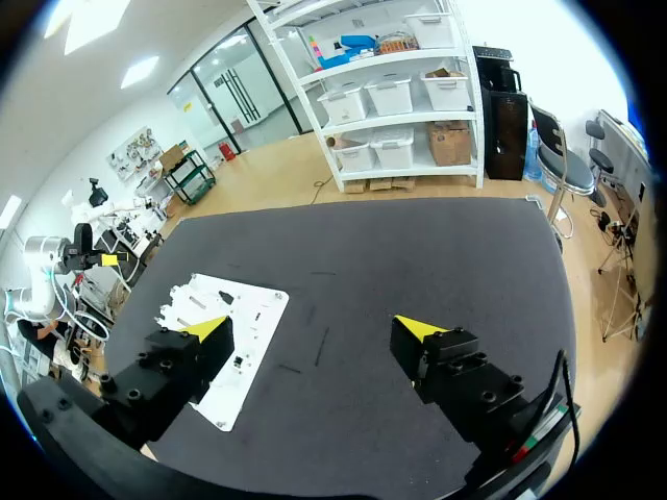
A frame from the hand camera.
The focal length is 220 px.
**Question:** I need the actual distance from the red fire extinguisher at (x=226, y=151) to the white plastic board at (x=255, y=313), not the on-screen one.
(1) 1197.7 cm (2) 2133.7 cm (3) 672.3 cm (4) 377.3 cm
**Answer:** 4

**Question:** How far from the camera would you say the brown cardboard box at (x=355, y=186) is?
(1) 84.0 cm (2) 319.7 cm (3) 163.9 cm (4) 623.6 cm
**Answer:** 3

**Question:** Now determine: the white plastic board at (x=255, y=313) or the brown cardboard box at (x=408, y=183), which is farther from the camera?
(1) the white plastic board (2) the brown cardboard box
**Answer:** 2

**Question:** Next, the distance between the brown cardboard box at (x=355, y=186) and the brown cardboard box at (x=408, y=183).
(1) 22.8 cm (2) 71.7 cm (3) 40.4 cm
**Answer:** 3

